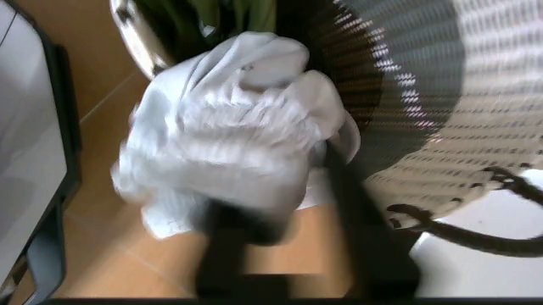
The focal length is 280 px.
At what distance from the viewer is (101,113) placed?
0.514 metres

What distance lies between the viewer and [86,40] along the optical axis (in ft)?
1.564

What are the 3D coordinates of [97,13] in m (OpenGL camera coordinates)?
(-0.305, 0.247, -0.474)

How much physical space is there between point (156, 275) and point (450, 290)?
0.710 metres

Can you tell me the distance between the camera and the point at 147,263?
23.58 inches

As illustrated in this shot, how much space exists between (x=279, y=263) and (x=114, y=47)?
0.620m

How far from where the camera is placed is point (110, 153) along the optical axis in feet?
1.749

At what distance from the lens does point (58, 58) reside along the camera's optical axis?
320 millimetres

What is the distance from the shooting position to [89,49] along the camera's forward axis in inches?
19.03

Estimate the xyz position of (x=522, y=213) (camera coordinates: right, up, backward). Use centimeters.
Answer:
(60.9, -14.5, -66.1)

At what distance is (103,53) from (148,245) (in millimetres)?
395

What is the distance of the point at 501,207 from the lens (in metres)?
0.701

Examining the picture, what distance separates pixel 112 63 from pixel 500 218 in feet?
3.131

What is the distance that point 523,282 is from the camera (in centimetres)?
58.8

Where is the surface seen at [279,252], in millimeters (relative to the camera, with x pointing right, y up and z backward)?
(22, -261, -727)

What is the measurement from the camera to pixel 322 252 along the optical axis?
0.772 meters
